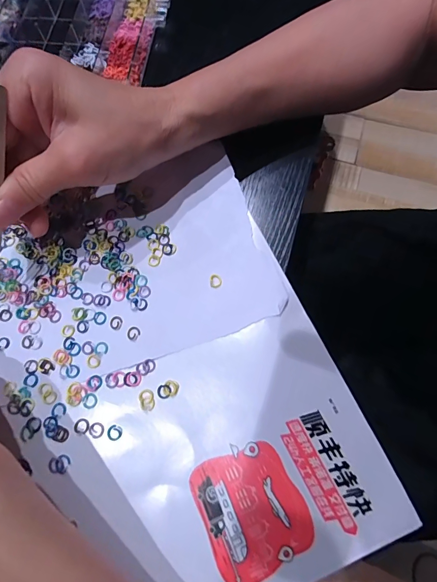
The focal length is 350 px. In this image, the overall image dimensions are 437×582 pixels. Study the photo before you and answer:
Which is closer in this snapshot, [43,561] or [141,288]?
[43,561]

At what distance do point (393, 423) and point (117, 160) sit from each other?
0.416 metres

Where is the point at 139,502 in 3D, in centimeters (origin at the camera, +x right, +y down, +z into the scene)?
(-4.4, 11.2, 21.2)

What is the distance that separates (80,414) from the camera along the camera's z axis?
0.219 m

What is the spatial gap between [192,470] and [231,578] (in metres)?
0.050

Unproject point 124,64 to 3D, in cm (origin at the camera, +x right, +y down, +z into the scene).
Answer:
(-8.2, -19.8, 27.3)

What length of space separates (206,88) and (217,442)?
0.687 feet

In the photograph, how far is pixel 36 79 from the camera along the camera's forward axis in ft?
0.502

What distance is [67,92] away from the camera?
6.37 inches

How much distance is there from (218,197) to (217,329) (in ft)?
0.305

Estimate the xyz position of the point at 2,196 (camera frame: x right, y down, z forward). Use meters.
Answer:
(-0.116, -0.052, 0.176)

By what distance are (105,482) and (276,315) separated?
0.136m

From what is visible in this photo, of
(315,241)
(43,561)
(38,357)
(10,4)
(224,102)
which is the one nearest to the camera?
(43,561)

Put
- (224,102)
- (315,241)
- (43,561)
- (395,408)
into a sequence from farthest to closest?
(315,241) > (395,408) > (224,102) > (43,561)

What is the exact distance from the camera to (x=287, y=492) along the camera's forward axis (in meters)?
0.211

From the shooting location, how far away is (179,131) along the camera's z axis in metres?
0.197

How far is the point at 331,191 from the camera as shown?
1093 mm

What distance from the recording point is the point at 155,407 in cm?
22.1

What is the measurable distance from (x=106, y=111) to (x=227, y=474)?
0.681 feet

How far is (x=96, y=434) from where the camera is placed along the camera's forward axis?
0.216m

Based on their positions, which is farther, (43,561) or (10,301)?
(10,301)

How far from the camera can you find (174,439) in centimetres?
21.8

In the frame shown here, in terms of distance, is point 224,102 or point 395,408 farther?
point 395,408
